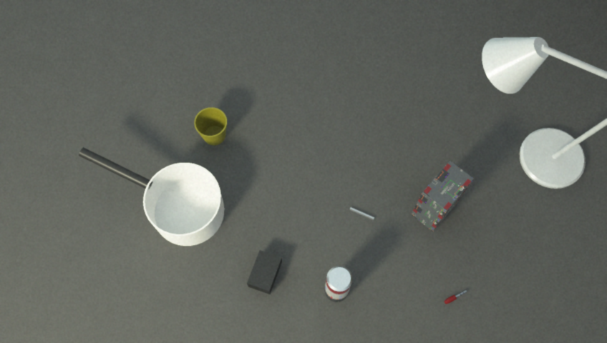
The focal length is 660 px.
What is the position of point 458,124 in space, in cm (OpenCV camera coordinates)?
(38.1, -11.5, 161.9)

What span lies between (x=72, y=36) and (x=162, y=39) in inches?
9.18

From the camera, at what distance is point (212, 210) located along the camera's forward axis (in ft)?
5.031

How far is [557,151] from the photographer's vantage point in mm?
1550

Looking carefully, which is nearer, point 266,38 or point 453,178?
point 453,178

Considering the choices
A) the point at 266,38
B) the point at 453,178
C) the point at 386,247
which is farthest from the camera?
the point at 266,38

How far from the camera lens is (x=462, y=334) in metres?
1.436

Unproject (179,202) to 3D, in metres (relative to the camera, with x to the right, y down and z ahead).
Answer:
(-0.291, 0.073, 1.540)

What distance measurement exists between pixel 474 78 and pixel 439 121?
0.156 m

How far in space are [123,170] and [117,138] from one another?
173 mm

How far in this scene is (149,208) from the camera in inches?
58.35

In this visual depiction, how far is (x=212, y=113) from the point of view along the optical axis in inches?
61.76

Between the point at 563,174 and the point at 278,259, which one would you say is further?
the point at 563,174

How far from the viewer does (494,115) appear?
1.629 meters

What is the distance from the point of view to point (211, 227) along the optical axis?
1.463 m

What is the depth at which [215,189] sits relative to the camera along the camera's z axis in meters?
1.552

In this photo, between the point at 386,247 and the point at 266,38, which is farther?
the point at 266,38

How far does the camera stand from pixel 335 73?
1.670 m

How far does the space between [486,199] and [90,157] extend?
91.1cm

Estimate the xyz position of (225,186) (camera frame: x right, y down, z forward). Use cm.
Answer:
(-18.6, 3.6, 155.9)

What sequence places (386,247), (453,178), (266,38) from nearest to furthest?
(453,178), (386,247), (266,38)

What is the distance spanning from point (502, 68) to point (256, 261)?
2.155 ft

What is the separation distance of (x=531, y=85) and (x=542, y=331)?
2.009ft
